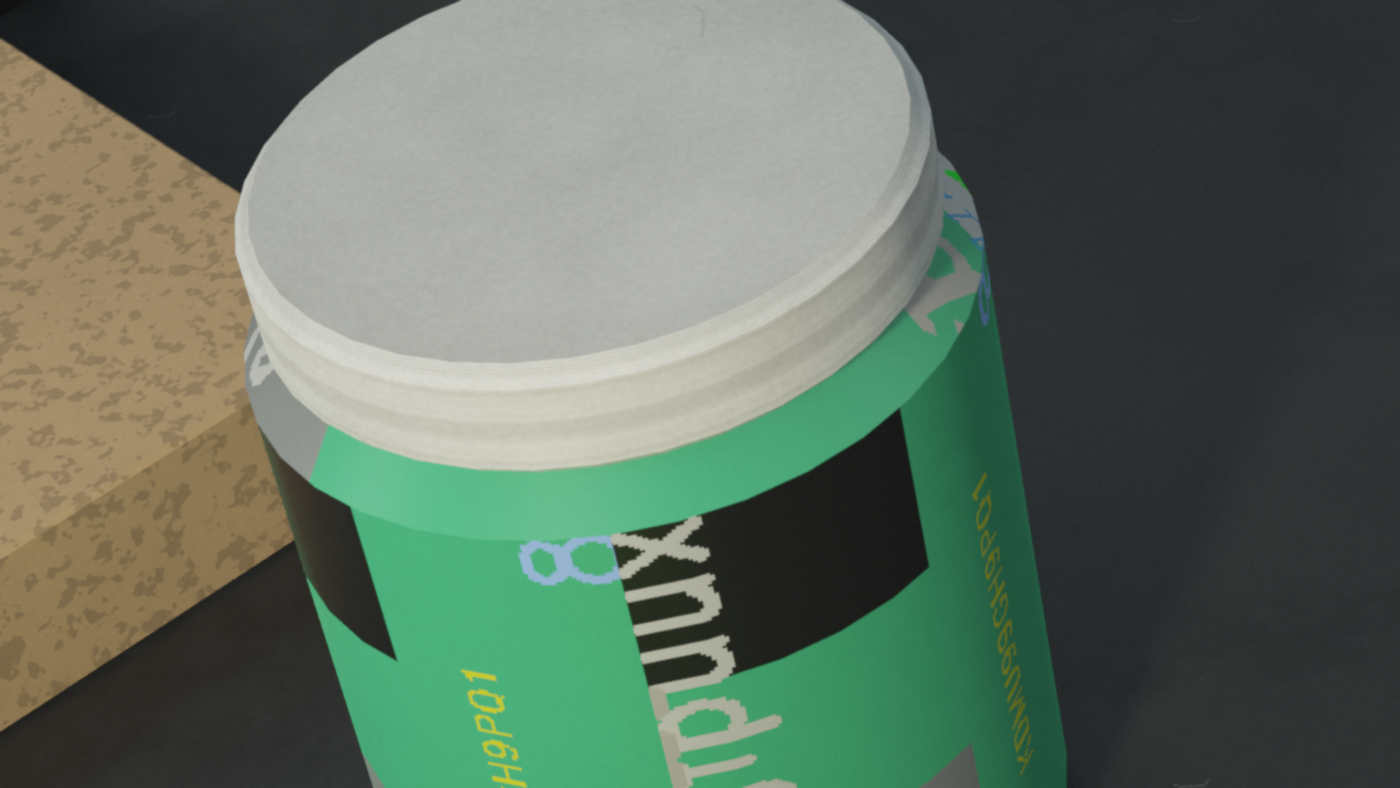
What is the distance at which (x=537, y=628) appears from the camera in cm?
42.1

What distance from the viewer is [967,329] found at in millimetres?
430

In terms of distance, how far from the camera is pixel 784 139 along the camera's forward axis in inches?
16.83

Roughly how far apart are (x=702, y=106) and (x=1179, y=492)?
0.129m

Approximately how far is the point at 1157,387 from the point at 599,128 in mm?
145

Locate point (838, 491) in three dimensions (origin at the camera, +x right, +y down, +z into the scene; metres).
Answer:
(0.015, 0.011, 0.418)

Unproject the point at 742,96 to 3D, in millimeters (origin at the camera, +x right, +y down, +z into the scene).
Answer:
(5, -33, 435)

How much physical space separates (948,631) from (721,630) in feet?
0.106

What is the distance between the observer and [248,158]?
64.2 cm

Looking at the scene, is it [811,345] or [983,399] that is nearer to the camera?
[811,345]

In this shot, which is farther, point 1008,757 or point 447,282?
point 1008,757

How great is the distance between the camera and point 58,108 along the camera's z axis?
0.612m

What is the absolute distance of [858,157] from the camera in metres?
0.422

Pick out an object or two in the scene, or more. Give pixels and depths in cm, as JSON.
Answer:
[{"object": "jar", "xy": [647, 407], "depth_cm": 40.6}]

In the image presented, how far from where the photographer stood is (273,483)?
0.554 meters

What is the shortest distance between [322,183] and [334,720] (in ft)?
0.381

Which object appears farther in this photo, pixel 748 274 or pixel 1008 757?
pixel 1008 757

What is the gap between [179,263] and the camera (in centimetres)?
57.3
